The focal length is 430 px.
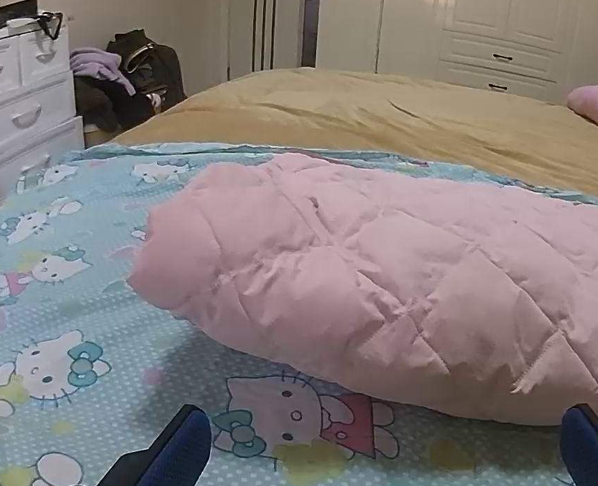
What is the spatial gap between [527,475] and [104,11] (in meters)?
2.56

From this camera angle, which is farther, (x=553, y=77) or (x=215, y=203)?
(x=553, y=77)

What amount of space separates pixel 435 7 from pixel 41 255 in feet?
8.57

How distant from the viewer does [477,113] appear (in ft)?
3.88

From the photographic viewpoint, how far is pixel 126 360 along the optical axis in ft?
0.99

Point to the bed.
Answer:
(419,120)

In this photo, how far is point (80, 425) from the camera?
245mm

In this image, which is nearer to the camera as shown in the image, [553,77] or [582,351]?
[582,351]

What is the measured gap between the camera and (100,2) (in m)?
1.88

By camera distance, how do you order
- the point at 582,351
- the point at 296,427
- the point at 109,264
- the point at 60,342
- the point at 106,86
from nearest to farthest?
the point at 582,351 → the point at 296,427 → the point at 60,342 → the point at 109,264 → the point at 106,86

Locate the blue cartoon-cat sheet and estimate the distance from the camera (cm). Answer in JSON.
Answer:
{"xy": [35, 350], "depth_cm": 30.8}

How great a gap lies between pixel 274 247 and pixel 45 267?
329 millimetres

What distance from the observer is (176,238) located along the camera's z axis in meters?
0.24

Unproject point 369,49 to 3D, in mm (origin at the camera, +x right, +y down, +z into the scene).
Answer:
(398, -1245, 2535)

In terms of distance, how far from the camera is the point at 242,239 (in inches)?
9.53

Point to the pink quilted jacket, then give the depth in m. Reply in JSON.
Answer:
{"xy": [453, 294], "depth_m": 0.228}

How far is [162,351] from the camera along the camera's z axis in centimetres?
31.2

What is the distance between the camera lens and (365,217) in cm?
29.9

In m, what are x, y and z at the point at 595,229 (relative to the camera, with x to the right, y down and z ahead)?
(0.249, -0.018, 0.303)

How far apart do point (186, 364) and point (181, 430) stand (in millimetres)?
215
